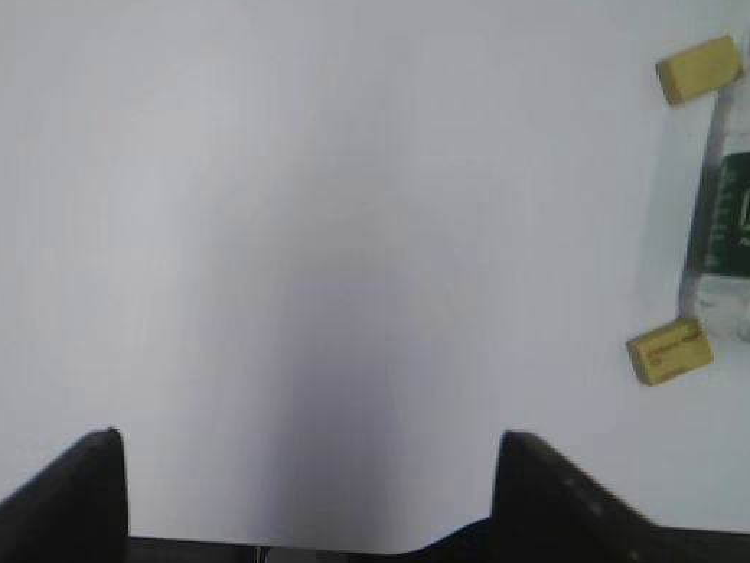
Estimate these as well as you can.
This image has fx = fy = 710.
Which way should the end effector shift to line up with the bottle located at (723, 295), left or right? The answer is right.
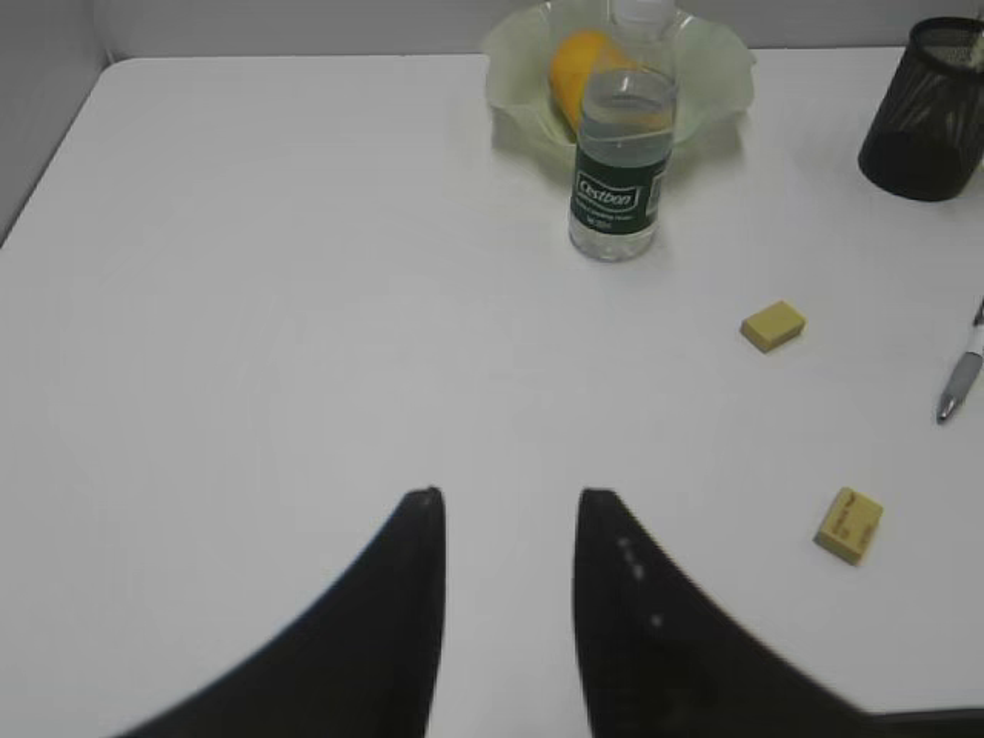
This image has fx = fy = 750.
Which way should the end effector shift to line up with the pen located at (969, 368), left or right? The answer is right.
